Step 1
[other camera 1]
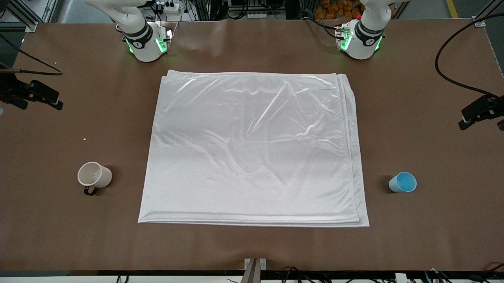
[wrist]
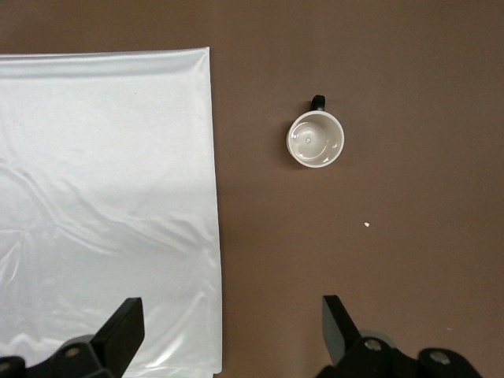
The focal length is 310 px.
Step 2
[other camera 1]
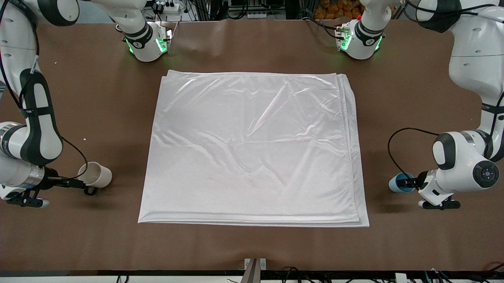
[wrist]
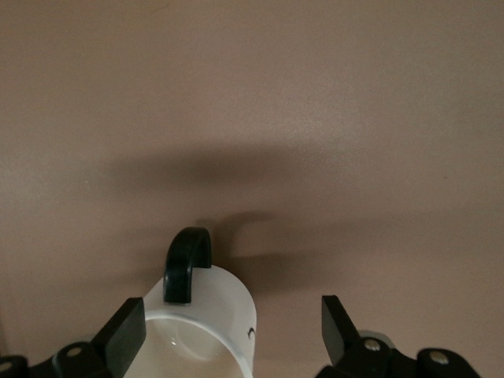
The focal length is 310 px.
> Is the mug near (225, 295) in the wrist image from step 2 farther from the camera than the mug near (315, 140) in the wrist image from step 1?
no
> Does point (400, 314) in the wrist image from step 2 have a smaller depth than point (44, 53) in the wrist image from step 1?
yes
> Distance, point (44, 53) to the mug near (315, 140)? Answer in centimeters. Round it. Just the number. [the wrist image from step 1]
55
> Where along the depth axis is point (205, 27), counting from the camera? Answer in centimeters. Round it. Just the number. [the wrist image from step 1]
57
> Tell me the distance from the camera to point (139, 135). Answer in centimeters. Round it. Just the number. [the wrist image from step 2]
24
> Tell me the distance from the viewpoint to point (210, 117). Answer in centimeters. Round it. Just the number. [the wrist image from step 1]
59
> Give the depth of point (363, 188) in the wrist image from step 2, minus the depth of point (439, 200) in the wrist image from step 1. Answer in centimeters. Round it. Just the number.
-38
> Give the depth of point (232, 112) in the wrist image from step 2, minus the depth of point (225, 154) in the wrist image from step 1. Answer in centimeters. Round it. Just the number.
-37
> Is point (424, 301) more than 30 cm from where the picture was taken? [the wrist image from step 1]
yes
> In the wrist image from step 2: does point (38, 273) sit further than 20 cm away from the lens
yes
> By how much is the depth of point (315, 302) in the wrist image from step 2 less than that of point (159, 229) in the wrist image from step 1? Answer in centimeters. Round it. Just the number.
37
